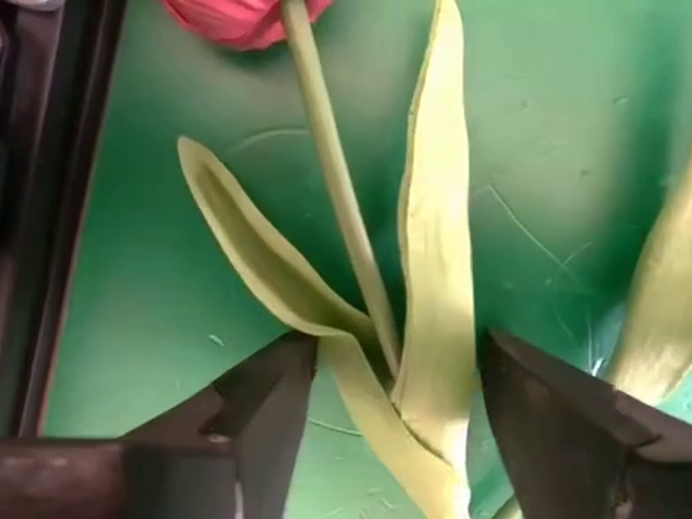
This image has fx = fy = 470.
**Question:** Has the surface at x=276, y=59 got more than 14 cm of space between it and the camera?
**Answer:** no

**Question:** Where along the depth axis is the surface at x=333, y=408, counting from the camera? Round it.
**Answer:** about 11 cm

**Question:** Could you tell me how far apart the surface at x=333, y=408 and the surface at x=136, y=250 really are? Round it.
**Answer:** about 6 cm

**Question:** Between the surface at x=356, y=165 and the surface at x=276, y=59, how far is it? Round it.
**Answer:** about 3 cm

